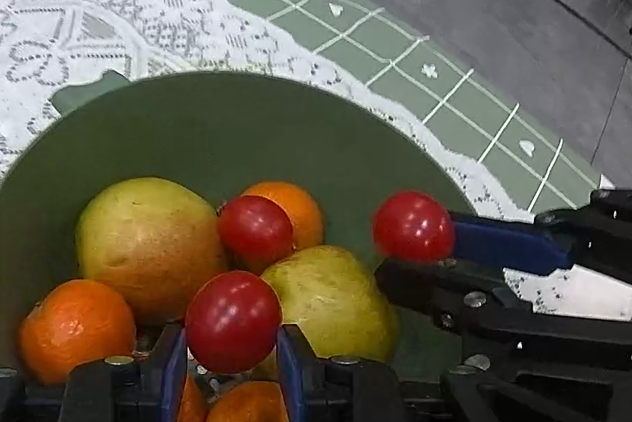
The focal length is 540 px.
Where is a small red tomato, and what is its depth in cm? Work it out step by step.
Location: (232, 319)
Opposite edges: (196, 360), (269, 287)
Apparent span = √((269 - 196)² + (360 - 287)²) = 103 px
Physical span ≈ 3.0 cm
Depth = focal length · physical span / apparent span = 540 · 3.0 / 103 = 15.7 cm
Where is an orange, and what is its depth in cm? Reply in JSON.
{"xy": [85, 322], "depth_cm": 17.5}
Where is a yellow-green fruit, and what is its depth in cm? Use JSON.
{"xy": [328, 294], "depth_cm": 19.8}
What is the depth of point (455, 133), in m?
0.36
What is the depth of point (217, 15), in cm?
39.7
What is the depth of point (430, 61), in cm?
40.8
